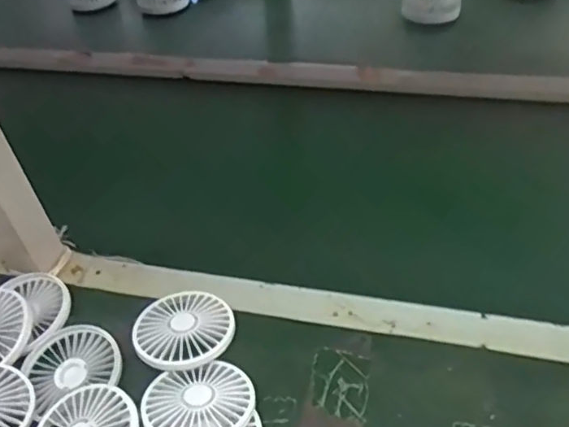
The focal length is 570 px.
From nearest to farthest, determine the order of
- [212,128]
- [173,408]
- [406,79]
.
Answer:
[173,408], [406,79], [212,128]

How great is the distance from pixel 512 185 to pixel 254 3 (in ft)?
1.842

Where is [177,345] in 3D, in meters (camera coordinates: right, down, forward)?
(-0.091, 0.112, 0.483)

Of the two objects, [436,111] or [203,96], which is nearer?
[436,111]

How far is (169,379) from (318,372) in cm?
12.4

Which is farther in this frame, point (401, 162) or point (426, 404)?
point (401, 162)

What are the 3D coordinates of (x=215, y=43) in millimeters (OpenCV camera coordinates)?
(-121, -295, 1006)

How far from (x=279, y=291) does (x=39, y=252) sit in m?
0.239

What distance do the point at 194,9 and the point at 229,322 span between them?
713 millimetres

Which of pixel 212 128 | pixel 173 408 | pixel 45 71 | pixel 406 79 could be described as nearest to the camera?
pixel 173 408

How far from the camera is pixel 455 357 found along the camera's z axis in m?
0.477

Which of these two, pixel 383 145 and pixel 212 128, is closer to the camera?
pixel 383 145

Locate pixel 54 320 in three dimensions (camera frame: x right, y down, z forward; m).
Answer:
(-0.210, 0.099, 0.522)

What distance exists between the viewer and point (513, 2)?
95.3 centimetres

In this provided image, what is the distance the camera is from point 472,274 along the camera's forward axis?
0.861 meters

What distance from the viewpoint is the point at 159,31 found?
3.388 feet

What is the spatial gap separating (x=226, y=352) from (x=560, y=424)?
27.1 centimetres

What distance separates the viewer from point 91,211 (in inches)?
39.33

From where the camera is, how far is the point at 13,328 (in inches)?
20.38

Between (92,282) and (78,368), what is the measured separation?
0.107m

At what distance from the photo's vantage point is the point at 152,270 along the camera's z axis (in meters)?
0.589

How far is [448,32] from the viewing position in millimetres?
931

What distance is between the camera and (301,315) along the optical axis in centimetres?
52.3
